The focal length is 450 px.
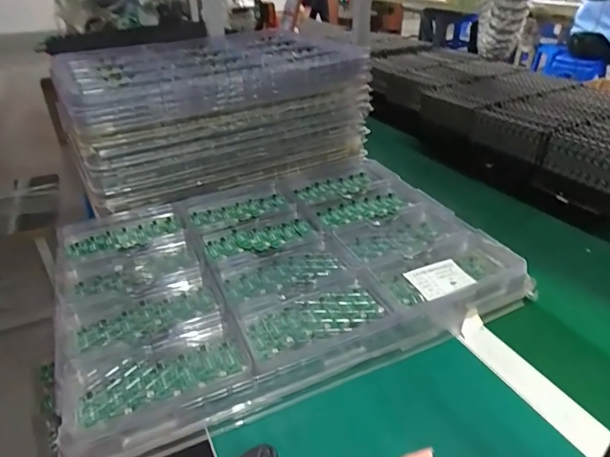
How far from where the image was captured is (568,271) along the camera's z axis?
0.719 metres

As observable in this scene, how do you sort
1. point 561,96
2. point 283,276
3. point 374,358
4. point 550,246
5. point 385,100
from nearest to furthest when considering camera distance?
1. point 374,358
2. point 283,276
3. point 550,246
4. point 561,96
5. point 385,100

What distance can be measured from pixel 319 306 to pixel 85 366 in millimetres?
263

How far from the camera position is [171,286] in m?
0.577

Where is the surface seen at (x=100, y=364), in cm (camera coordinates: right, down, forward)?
(-21.8, 14.5, 47.7)

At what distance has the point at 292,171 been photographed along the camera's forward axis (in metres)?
0.902

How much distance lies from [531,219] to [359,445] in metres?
0.519

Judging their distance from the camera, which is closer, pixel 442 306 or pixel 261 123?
pixel 442 306

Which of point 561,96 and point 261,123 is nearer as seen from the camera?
point 261,123

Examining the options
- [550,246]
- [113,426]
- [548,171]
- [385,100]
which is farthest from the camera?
[385,100]

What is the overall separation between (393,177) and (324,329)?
0.360 m

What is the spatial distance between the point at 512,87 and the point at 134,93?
87.7 centimetres

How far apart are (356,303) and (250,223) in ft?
0.774

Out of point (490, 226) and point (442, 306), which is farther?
point (490, 226)

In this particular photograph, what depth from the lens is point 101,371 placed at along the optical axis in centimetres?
47.1

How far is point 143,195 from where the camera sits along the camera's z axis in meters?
0.778

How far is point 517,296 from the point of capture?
558mm

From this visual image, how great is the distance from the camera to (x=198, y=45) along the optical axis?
105.2 centimetres

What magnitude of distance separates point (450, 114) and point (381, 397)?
70.5 centimetres

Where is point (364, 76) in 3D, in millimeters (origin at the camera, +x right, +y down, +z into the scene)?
(116, -299, 881)

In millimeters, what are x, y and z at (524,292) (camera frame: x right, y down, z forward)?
(276, 81, 563)

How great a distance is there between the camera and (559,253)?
73.9cm

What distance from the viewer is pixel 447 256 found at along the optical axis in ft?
2.050
